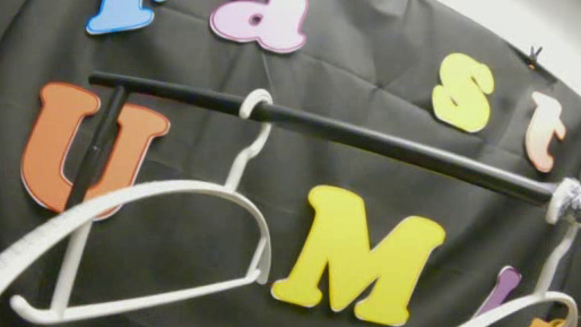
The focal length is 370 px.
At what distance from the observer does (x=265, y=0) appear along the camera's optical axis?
0.790m

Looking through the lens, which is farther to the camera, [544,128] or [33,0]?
[544,128]

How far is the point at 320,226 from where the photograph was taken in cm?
67.2

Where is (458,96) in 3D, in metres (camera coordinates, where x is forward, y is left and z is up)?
(0.811, -0.408, 0.190)

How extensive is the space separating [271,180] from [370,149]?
0.453 m

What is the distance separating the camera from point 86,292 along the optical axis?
56.7 cm

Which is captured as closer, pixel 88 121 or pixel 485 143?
pixel 88 121

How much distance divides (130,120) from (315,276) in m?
0.485

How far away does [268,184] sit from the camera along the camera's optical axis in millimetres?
681

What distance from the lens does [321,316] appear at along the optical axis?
2.125 ft

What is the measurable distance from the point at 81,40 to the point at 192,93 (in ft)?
1.932

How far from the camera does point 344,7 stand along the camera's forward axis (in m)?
0.826

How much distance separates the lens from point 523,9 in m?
1.151

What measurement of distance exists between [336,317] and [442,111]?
56.5 centimetres

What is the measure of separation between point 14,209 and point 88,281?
23.5 centimetres

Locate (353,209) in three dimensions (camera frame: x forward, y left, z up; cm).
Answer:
(69.0, -12.1, -9.9)

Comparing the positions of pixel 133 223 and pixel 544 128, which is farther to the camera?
pixel 544 128

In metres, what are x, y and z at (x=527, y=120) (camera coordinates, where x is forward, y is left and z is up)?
(0.833, -0.643, 0.147)

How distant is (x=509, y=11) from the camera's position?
1121 millimetres

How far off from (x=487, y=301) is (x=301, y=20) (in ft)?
2.817

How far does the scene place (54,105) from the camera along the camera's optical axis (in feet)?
2.059
